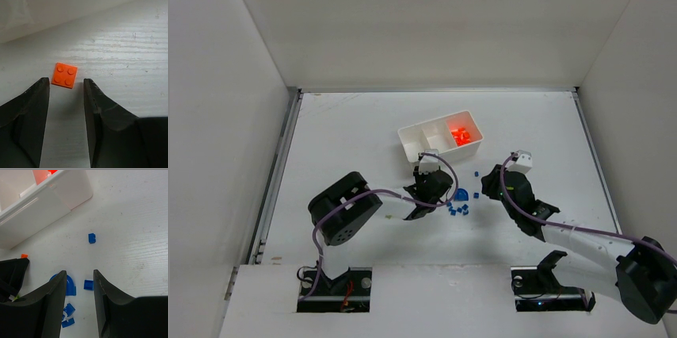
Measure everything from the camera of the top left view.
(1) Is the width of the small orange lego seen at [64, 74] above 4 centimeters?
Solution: No.
